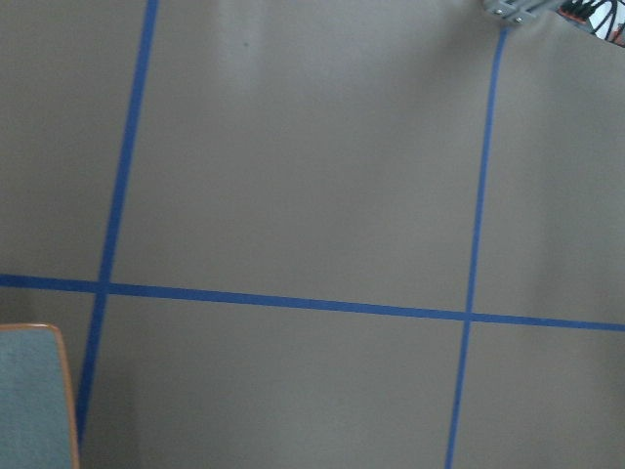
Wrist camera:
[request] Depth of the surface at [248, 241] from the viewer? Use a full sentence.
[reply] The depth of the surface at [248, 241] is 0.442 m.
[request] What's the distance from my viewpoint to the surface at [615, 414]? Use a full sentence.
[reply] The z-distance from the camera to the surface at [615, 414] is 0.642 m.
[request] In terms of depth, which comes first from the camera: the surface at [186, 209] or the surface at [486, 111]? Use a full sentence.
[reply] In this photo, of the surface at [186, 209] and the surface at [486, 111], the one closer to the camera is the surface at [186, 209].
